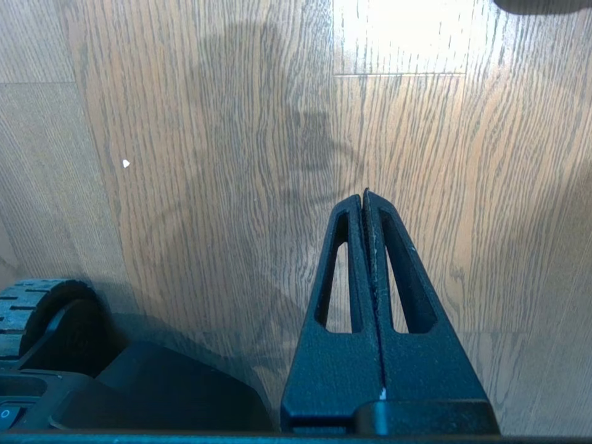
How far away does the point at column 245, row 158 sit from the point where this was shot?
I'd say 0.422 m.
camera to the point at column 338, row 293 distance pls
0.481 m from the camera.
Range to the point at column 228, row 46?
Roughly 0.378 m.
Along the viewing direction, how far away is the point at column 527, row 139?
0.385 m from the camera.
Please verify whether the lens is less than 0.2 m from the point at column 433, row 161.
No.
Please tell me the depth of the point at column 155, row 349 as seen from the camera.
Maybe 0.476 m.
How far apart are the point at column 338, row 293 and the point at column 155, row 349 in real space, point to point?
Straight line: 0.225 m.
